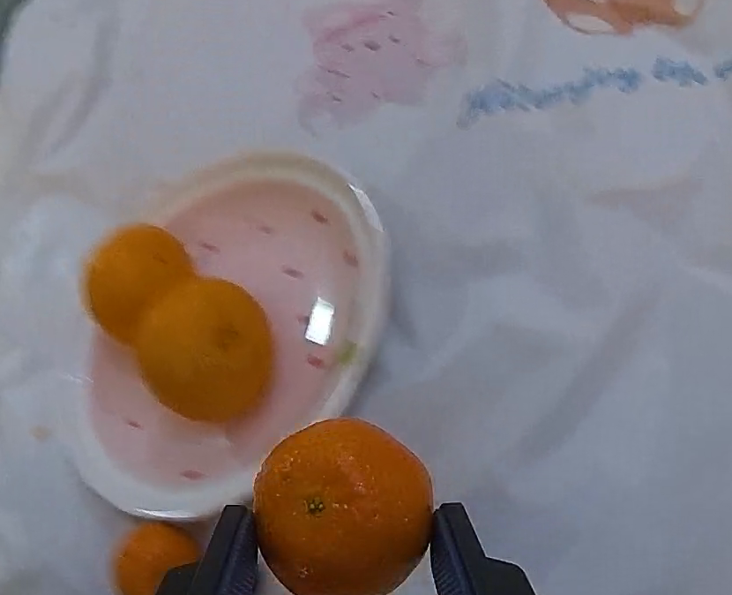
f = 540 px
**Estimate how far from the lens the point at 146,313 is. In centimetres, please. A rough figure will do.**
23 centimetres

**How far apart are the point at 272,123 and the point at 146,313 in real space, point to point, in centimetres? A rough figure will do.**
16 centimetres

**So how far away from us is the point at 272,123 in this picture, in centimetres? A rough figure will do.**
33 centimetres

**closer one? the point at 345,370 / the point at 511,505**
the point at 511,505

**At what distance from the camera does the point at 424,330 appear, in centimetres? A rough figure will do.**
22 centimetres

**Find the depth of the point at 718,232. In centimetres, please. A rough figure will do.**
18 centimetres

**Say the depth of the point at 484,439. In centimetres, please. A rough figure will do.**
19 centimetres

